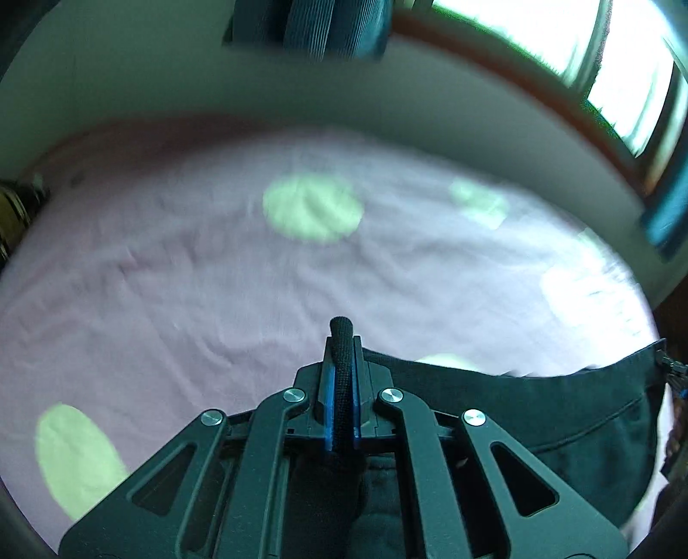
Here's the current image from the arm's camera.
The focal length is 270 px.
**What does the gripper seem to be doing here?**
It seems to be handling a dark piece of fabric, pinching part of it between its fingers.

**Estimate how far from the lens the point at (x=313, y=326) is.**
7.7 inches

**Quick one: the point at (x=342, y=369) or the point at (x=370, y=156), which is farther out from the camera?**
the point at (x=370, y=156)

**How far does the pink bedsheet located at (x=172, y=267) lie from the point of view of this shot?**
7.7 inches

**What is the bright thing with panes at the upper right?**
A window

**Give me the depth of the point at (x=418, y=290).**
9.3 inches

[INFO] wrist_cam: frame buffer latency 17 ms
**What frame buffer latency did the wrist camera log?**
The log gives a frame buffer latency of 17 ms.

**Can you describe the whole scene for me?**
A black two-fingered gripper is pinching dark cloth above a pinkish-lilac sheet with pale green spots. Behind it are a pale wall, some blue fabric hanging at the top, and a bright window with a brown sill at the upper right. The view is curved, as if through a wide-angle lens.

